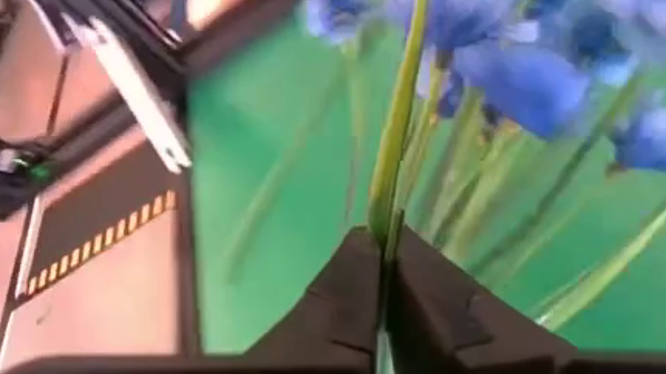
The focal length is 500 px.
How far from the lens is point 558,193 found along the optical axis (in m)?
0.24

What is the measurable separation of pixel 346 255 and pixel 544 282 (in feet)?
0.57

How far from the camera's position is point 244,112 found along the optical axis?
17.01 inches

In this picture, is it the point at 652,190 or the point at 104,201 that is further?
the point at 104,201

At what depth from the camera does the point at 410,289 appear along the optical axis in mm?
79

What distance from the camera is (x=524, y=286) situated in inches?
9.17

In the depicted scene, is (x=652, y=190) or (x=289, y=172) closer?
(x=652, y=190)

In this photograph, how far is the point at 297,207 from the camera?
0.34 m

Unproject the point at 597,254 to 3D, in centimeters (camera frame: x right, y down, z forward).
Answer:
(11.7, 3.0, 22.3)

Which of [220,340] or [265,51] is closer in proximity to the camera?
[220,340]

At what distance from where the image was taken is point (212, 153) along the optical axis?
42.7 cm

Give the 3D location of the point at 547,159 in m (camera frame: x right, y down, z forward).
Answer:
(0.110, -0.014, 0.256)

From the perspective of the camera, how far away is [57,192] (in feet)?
1.79

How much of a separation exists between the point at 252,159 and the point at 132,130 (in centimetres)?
20.6

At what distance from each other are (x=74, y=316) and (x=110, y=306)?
0.143ft

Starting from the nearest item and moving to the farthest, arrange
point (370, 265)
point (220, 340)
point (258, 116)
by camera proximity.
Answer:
point (370, 265), point (220, 340), point (258, 116)

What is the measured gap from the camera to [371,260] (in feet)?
0.28

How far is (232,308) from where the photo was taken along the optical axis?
1.067ft

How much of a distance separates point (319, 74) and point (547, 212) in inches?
8.68

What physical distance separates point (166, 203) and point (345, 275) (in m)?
0.38

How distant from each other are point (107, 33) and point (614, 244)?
43.4 cm

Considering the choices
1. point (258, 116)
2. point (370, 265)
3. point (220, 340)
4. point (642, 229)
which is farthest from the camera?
point (258, 116)

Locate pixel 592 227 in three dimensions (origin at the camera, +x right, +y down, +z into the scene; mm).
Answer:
(118, 18, 229)
